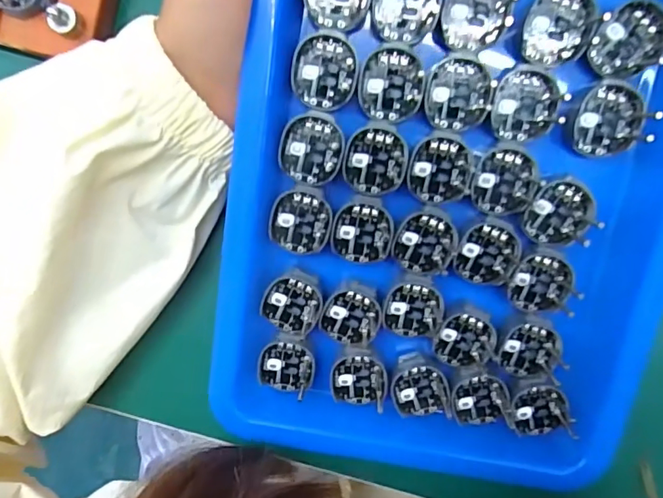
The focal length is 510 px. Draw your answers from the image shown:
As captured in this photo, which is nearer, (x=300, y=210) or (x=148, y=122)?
(x=148, y=122)

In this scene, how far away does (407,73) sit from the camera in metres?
0.198

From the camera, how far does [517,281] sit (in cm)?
21.5

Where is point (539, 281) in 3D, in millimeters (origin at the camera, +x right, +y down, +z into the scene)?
(89, 14, 215)

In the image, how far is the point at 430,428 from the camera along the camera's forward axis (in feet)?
0.781

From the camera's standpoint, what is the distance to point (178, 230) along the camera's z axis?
0.217m

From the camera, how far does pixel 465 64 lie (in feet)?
0.644

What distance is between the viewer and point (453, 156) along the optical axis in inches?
8.06

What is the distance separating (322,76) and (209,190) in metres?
0.066

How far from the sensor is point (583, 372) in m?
0.219

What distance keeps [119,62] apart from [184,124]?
3.1 cm

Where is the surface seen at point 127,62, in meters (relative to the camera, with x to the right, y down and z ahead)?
(-0.074, -0.068, 0.185)

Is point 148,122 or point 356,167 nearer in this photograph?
point 148,122

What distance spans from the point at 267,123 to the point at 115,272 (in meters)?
0.089

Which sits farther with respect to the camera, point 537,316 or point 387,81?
point 537,316

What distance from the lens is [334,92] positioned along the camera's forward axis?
0.657 feet

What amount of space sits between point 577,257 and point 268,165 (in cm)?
14.3

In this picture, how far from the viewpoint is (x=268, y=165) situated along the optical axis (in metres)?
0.201

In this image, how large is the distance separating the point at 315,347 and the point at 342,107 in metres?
0.108

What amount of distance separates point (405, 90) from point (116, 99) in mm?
108

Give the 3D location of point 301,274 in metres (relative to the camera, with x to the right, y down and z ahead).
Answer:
(-0.013, 0.011, 0.219)
